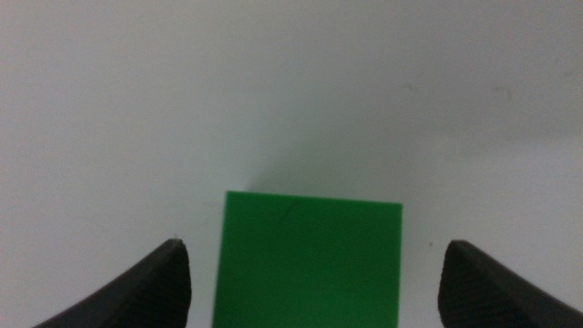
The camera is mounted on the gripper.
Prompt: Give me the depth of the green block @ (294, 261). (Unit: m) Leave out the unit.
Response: 0.109

